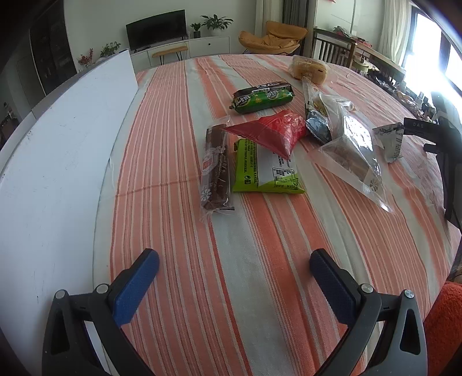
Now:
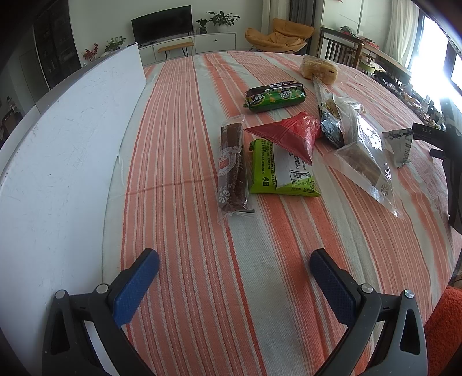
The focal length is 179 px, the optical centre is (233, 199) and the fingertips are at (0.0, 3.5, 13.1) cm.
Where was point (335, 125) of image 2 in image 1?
[322, 123]
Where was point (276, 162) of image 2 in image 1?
[259, 161]
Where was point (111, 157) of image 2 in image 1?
[103, 161]
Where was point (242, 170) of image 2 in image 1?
[224, 169]
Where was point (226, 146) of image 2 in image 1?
[209, 147]
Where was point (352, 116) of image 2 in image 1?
[339, 112]
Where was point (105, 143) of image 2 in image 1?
[97, 148]
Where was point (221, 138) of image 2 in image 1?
[206, 140]
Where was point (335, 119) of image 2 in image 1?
[323, 117]
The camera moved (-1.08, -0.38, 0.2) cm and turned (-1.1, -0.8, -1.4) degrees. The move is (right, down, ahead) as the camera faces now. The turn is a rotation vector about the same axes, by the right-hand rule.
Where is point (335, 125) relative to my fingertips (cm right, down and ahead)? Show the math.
Match in image 1: (322, 123)
Lens distortion: too large to triangulate
Depth by eye ≈ 17.1 cm
Right of the camera ≈ 11.9 cm
Down from the camera ≈ -8.6 cm
Offset = (right, down, depth) - fingertips = (11.9, -8.6, 17.1) - (0.0, 3.5, 13.1) = (11.9, -12.1, 4.0) cm
Would the fingertips close on that exact spot? no
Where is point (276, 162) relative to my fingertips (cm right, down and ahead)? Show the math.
Match in image 1: (259, 161)
Lens distortion: too large to triangulate
Depth by eye ≈ 13.8 cm
Right of the camera ≈ 3.5 cm
Down from the camera ≈ -2.9 cm
Offset = (right, down, depth) - fingertips = (3.5, -2.9, 13.8) - (0.0, 3.5, 13.1) = (3.5, -6.4, 0.7) cm
Would the fingertips close on that exact spot? no
